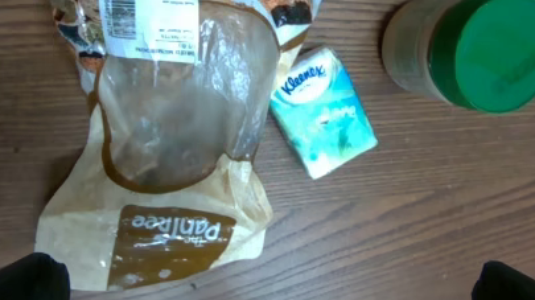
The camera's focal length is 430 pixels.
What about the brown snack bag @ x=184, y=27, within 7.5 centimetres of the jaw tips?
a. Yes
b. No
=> b
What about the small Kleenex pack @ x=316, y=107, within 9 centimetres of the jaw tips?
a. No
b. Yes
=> a
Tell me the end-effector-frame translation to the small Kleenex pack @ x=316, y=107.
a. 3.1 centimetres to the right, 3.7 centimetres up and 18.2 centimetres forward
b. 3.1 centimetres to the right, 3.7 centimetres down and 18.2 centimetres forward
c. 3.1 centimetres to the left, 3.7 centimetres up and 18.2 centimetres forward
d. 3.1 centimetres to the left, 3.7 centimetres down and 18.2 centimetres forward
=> b
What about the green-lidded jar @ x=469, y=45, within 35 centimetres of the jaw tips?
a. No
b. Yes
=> b
